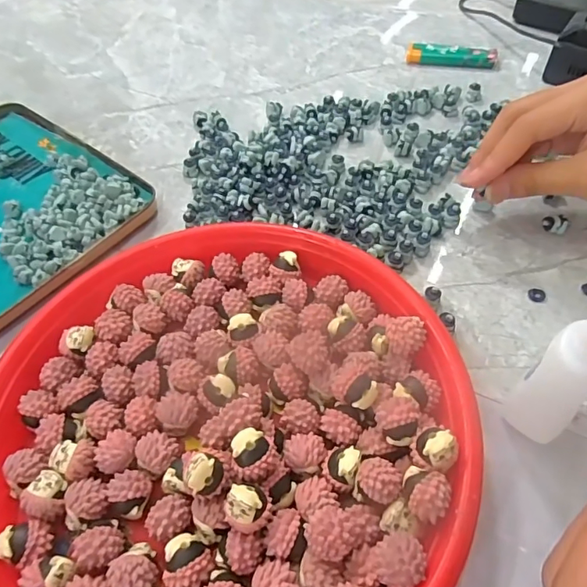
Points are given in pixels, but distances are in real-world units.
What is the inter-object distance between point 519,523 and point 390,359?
91 mm

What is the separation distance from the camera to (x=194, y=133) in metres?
0.398

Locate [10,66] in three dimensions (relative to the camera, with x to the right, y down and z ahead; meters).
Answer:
(-0.293, -0.235, 0.497)

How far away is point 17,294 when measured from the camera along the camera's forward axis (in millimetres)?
309

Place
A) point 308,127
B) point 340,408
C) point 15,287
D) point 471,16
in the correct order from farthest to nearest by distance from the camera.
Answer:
point 471,16, point 308,127, point 15,287, point 340,408

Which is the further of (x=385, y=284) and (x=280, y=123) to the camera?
(x=280, y=123)

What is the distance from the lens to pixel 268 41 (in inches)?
19.13

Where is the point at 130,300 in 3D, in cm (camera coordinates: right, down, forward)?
(-9.4, 0.4, 27.9)

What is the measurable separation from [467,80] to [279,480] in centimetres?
37.9

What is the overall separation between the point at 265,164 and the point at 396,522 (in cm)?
24.9

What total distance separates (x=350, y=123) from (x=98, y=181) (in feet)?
0.661

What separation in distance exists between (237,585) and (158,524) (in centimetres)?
4.2

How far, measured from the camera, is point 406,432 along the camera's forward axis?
0.693 ft

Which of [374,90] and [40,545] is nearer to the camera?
[40,545]

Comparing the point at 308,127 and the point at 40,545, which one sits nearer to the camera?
the point at 40,545

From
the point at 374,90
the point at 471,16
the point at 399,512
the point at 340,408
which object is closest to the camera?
the point at 399,512

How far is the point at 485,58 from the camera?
1.400 feet

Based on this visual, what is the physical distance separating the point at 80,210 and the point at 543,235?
1.036ft

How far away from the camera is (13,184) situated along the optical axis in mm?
379

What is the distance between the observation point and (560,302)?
278 mm

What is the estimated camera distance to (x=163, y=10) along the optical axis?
0.551 meters

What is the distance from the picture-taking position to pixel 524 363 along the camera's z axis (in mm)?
257

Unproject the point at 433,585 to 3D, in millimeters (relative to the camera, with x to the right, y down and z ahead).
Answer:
(52, 108, 178)
